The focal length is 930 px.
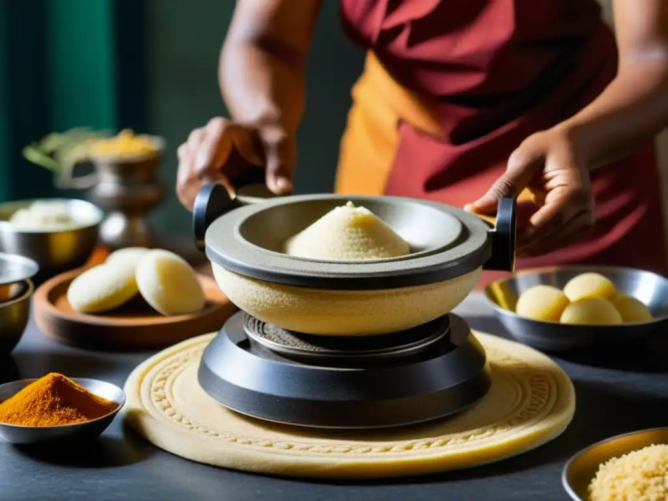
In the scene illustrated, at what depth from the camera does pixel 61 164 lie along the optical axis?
2.37 meters

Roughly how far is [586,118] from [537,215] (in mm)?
225

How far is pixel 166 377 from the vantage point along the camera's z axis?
107cm

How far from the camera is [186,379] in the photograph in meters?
1.06

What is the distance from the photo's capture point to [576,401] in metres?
1.04

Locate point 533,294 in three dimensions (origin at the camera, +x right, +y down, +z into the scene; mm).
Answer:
(260, 57, 1212)

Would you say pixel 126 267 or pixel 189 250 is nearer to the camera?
pixel 126 267

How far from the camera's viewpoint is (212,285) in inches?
55.0

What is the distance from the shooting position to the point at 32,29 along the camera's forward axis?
2854 millimetres

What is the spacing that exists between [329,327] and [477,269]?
0.16 meters

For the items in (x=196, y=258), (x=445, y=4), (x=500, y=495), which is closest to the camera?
(x=500, y=495)

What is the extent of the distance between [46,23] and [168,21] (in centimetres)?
42

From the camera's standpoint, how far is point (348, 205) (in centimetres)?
100

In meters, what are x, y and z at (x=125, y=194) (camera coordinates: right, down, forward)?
(-0.47, -0.13, 2.11)

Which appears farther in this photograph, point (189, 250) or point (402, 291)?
point (189, 250)

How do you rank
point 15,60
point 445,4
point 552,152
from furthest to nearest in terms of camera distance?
point 15,60
point 445,4
point 552,152

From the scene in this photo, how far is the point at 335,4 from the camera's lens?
3041 millimetres

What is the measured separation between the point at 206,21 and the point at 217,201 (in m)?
2.18

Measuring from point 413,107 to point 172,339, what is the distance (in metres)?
0.72

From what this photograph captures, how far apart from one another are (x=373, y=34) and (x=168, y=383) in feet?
2.84

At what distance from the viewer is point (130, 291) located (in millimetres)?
1277

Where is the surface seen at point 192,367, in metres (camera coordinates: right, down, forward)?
(-0.17, 0.14, 1.10)

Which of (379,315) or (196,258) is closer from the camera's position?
(379,315)
